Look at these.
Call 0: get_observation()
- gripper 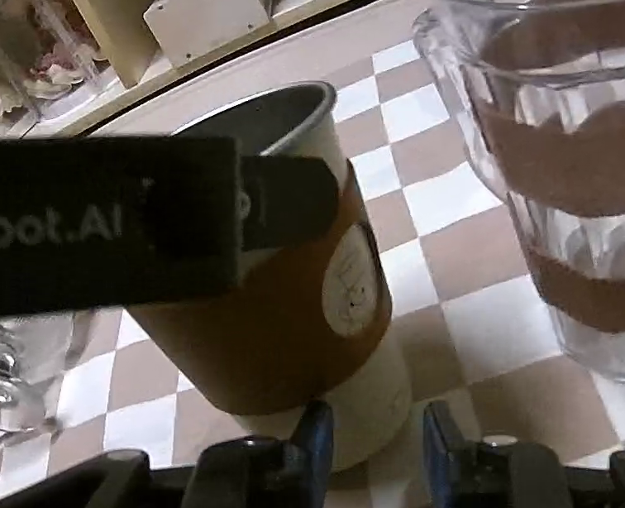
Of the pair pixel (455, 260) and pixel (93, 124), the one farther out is pixel (93, 124).
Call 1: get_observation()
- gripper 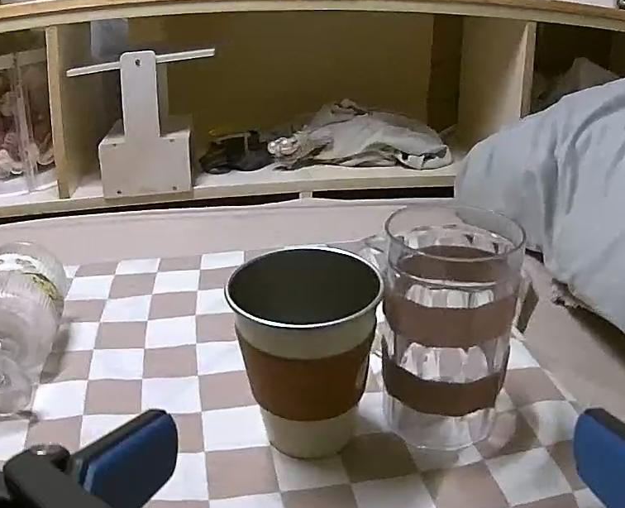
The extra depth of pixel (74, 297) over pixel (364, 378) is 18 cm.
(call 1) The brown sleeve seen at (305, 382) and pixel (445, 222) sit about 12 cm from each other.
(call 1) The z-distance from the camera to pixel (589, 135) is 66 cm.
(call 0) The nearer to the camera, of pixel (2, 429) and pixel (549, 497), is pixel (549, 497).
